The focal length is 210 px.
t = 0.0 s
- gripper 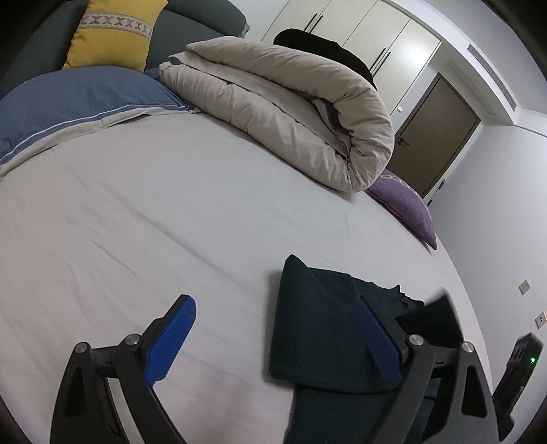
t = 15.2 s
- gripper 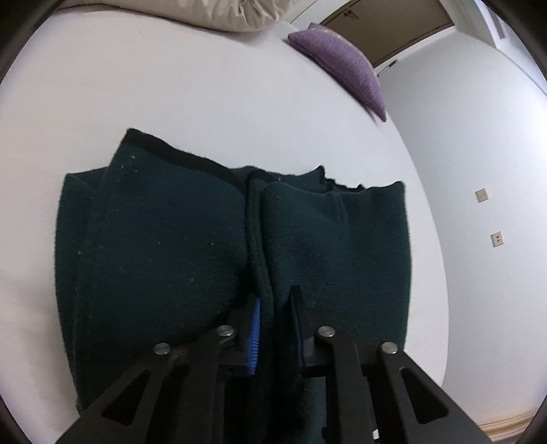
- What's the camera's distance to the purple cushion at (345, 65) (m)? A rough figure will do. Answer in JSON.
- {"answer_m": 0.45}
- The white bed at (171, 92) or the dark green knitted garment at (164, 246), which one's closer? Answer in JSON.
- {"answer": "dark green knitted garment"}
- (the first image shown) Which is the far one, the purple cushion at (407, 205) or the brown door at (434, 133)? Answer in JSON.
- {"answer": "brown door"}
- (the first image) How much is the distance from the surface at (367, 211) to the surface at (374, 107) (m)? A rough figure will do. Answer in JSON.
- {"answer_m": 0.34}
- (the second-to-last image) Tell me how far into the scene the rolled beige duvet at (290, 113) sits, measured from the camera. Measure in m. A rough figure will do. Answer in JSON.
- {"answer_m": 0.56}
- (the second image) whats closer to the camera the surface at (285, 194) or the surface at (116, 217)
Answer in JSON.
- {"answer": "surface at (116, 217)"}
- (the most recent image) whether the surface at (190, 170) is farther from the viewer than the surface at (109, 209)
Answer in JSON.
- {"answer": true}
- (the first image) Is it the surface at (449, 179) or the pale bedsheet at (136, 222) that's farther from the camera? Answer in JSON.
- {"answer": "surface at (449, 179)"}
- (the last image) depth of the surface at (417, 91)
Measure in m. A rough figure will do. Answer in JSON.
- {"answer_m": 1.38}
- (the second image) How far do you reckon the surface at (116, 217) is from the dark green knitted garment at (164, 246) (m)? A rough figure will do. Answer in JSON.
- {"answer_m": 0.03}
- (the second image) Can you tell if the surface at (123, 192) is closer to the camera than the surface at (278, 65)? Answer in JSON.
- {"answer": true}
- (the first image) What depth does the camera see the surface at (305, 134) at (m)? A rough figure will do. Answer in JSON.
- {"answer_m": 0.55}
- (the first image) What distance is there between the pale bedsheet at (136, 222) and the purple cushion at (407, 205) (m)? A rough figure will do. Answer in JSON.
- {"answer_m": 0.92}
